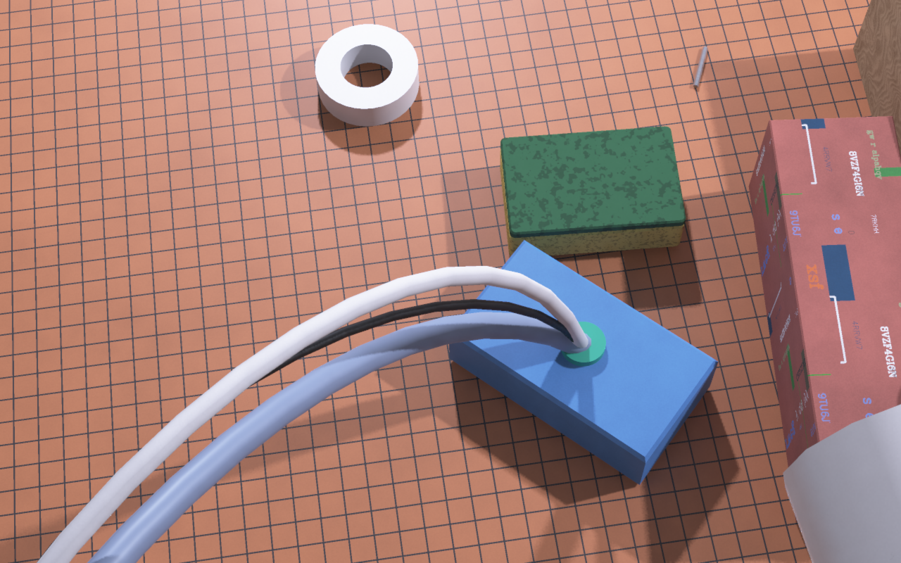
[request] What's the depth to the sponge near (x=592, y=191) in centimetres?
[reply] 84.6 centimeters.
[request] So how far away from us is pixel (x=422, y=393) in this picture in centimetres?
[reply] 82.4 centimeters.
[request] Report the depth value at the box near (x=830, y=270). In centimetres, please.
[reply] 77.4 centimeters.
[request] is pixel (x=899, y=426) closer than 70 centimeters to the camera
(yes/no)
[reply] Yes.
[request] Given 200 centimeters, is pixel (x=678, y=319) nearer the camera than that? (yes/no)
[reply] Yes.
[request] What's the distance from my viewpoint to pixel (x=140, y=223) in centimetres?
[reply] 87.7 centimeters.
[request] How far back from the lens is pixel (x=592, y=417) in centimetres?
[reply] 77.6 centimeters.
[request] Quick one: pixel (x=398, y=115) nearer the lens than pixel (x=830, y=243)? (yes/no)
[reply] No.
